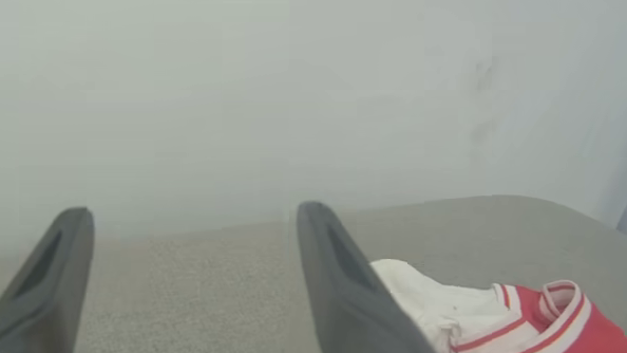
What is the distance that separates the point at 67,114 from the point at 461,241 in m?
0.435

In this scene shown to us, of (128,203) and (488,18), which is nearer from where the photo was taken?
(128,203)

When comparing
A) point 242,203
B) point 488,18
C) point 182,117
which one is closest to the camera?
point 182,117

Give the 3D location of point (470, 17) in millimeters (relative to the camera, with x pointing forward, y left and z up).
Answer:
(786, -219, 226)

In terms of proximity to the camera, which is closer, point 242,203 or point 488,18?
point 242,203

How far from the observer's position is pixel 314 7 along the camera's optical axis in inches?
25.38

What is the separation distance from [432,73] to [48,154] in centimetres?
54.0

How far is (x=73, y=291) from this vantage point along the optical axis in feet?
0.271

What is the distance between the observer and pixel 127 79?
553 millimetres

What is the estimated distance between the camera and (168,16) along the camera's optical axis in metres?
0.552

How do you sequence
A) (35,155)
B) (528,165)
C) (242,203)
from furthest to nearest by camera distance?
1. (528,165)
2. (242,203)
3. (35,155)

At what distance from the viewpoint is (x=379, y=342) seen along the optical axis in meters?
0.077

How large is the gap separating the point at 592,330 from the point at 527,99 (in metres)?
0.613

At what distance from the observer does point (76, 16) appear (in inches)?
19.72

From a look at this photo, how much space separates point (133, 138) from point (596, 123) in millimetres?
874

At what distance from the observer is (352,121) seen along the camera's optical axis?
2.445ft

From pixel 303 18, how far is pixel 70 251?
595 mm

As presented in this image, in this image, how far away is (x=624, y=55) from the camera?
101.4cm

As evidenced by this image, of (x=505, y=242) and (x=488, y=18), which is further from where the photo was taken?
(x=488, y=18)

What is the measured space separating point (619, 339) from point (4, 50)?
572mm

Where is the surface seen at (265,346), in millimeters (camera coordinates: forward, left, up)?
(348, 33, -115)

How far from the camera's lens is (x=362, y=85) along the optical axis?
28.79 inches

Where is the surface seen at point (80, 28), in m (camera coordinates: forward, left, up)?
(0.508, 0.240, 0.155)
